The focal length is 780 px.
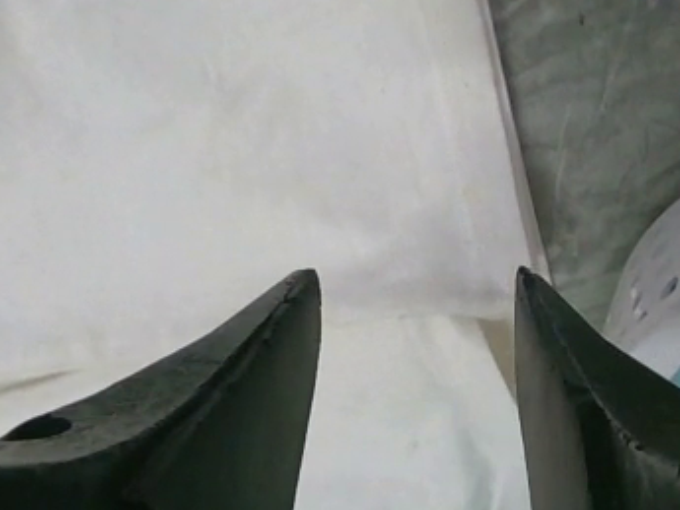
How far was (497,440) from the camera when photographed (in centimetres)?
27.5

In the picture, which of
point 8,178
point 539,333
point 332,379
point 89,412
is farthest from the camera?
point 332,379

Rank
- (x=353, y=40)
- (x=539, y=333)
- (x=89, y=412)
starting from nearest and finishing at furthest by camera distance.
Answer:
(x=89, y=412), (x=539, y=333), (x=353, y=40)

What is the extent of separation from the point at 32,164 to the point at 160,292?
57mm

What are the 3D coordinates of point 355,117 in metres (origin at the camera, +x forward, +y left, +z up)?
(0.228, -0.005, 0.041)

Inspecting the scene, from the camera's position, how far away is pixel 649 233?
8.86 inches

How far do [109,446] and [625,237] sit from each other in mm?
196

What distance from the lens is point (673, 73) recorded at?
0.681 feet

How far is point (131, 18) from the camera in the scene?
225 mm

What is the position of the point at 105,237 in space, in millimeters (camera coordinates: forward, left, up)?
(261, 74, 6)

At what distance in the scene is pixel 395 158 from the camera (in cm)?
23.2

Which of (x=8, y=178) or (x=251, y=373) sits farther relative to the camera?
(x=8, y=178)

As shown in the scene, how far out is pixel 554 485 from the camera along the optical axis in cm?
9.5

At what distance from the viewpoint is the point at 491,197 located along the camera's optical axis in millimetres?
232

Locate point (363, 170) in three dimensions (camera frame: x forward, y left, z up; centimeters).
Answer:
(23.6, -0.8, 2.6)

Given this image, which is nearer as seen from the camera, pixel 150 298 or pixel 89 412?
pixel 89 412

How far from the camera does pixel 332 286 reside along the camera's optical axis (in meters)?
0.258

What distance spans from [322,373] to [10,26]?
0.476 ft

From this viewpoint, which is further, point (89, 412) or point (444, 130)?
point (444, 130)

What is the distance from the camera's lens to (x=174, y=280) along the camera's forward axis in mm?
266

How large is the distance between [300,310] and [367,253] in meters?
0.118

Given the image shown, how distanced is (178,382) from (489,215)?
0.156 metres

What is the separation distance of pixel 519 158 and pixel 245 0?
0.297 ft
